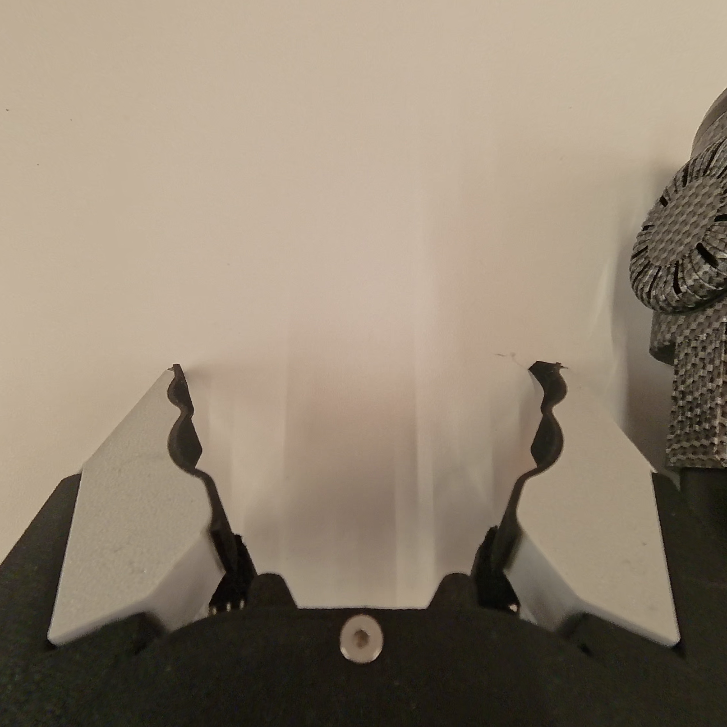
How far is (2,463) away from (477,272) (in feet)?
0.66

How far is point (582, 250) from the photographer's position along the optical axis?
15.5cm

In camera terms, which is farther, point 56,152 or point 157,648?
point 56,152

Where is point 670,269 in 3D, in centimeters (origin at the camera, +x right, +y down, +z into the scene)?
(9.9, -2.9, 11.8)

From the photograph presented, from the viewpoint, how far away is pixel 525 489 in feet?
0.24

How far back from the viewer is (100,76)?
7.12 inches

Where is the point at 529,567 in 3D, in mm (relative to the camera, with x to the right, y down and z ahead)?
(31, 38, 64)

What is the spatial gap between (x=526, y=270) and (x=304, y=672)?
0.506 ft

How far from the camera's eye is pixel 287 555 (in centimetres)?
12.9

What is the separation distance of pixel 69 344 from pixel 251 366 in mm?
75

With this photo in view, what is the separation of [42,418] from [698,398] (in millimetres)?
230

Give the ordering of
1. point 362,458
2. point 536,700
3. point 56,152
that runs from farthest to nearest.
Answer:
point 56,152, point 362,458, point 536,700

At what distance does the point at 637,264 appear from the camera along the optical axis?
0.14m

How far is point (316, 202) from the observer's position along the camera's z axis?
164 mm

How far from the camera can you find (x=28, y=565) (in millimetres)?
60

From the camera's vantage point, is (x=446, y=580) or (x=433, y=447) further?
(x=433, y=447)

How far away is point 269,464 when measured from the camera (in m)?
0.14

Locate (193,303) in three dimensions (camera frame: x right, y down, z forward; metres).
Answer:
(-0.070, -0.023, 0.153)

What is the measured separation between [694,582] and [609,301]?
120 mm

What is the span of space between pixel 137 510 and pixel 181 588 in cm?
1.9

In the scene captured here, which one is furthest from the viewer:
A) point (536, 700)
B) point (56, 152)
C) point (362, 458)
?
point (56, 152)

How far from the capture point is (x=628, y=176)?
163mm
